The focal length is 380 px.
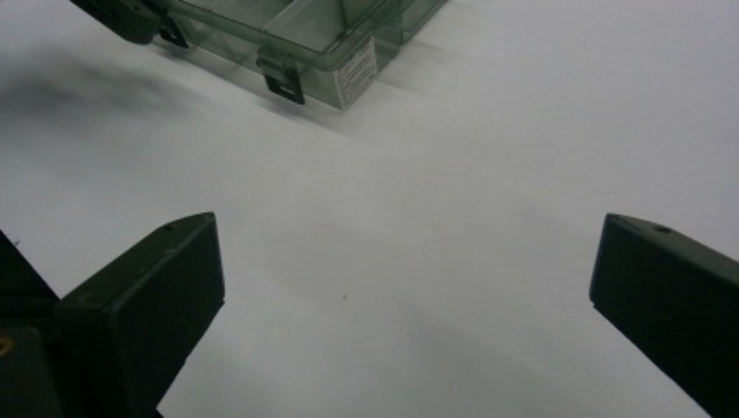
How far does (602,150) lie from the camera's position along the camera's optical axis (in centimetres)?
18.9

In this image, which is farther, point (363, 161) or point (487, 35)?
point (487, 35)

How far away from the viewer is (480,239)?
0.573 feet

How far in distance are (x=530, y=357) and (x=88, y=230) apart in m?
0.232

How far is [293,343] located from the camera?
0.534 feet

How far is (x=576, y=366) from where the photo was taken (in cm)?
14.4

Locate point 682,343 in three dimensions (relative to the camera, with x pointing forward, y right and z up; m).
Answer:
(0.072, 0.060, -0.026)

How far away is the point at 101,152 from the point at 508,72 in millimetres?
255

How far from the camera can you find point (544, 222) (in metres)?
0.175

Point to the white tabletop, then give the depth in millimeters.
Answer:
[401,242], 179 millimeters

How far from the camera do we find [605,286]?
0.297 ft

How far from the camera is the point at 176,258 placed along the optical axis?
0.071 meters

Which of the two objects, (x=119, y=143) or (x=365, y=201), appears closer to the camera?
(x=365, y=201)

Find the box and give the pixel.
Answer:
(349, 44)

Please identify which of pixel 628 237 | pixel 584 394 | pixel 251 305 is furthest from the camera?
pixel 251 305

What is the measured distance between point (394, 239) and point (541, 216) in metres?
0.069

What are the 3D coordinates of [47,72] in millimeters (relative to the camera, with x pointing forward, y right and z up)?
(288, -246, 104)

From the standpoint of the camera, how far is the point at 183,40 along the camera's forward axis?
267mm

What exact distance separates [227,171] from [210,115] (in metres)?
0.050
